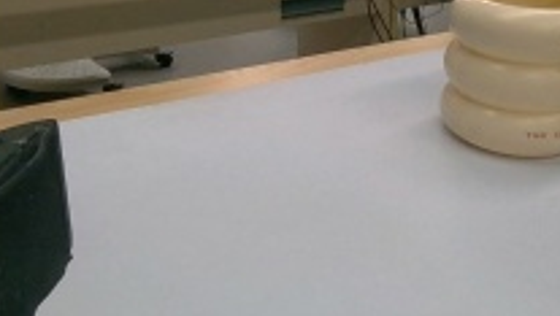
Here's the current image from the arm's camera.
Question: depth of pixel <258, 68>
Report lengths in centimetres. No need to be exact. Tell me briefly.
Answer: The estimated depth of pixel <258, 68> from the camera is 58 cm.

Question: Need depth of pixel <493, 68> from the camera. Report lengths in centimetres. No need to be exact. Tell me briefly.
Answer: Seen from the camera, pixel <493, 68> lies at a depth of 36 cm.

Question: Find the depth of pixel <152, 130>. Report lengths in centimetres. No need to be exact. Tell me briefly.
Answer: Measured from the camera, pixel <152, 130> is 43 cm away.

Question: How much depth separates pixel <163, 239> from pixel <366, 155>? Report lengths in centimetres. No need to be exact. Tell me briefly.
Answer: Pixel <366, 155> is farther from the camera than pixel <163, 239> by 8 cm.

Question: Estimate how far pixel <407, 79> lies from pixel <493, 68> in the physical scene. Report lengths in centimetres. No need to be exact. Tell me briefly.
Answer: Between pixel <493, 68> and pixel <407, 79>, the distance is 16 cm.

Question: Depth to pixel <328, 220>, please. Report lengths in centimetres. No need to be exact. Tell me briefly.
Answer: The depth of pixel <328, 220> is 33 cm.

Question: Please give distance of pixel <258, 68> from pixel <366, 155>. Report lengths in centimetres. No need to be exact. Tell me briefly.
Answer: Measured in 3D, the distance from pixel <258, 68> to pixel <366, 155> is 22 cm.

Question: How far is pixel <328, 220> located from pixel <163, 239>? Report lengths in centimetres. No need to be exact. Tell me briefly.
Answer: The distance of pixel <328, 220> from pixel <163, 239> is about 9 cm.

